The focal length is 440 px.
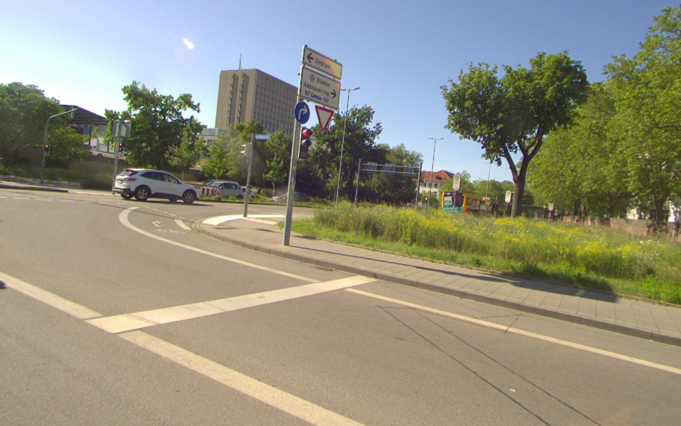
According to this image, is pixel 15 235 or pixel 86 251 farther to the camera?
pixel 15 235

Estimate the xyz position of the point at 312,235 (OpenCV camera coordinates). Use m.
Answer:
(-0.94, 0.71, 14.60)

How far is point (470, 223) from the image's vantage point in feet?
60.2

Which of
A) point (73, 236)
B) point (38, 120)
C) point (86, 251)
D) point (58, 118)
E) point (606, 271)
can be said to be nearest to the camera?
point (86, 251)

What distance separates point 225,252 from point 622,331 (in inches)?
325

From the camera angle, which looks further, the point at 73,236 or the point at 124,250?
the point at 73,236

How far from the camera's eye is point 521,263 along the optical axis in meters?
12.0

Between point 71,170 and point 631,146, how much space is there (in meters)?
49.9

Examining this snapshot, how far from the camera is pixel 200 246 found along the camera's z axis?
1105 centimetres

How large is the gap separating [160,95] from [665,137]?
2108 inches

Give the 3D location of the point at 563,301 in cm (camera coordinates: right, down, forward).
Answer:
(441, 169, 883)

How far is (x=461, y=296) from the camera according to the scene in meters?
8.76

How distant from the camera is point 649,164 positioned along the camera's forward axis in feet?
123

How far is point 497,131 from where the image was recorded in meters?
25.2

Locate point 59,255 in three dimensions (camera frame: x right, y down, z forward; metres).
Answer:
(-4.94, 0.71, 7.76)

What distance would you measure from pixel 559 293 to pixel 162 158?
4817cm

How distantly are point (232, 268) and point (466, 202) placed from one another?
126ft

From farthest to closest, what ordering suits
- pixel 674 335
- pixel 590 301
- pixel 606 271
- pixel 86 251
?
pixel 606 271, pixel 590 301, pixel 86 251, pixel 674 335

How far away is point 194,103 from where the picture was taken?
55.7m

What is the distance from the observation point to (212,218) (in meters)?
17.8

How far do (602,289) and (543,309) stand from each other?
3.17 metres

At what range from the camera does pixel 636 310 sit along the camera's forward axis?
8.68 meters

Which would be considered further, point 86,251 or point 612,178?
point 612,178
